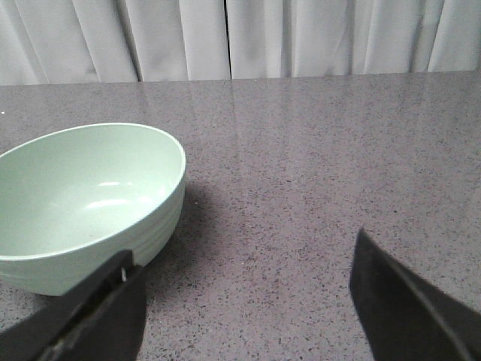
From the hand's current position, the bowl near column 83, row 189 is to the left.
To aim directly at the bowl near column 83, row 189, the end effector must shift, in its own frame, down.
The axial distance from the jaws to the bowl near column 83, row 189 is 28.9 cm.
